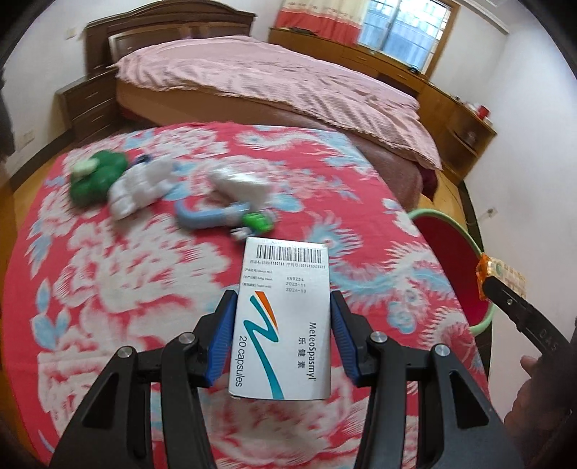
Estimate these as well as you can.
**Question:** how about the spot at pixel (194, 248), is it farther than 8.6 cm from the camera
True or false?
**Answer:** True

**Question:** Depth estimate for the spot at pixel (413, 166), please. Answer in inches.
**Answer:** It's 25.4 in away.

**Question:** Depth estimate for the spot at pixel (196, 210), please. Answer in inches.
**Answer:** 8.4 in.

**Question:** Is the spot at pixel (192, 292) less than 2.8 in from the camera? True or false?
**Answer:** False

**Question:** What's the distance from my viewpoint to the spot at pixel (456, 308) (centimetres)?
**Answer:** Roughly 20.6 cm.

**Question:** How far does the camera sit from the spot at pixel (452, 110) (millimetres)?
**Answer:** Looks like 1681 mm.

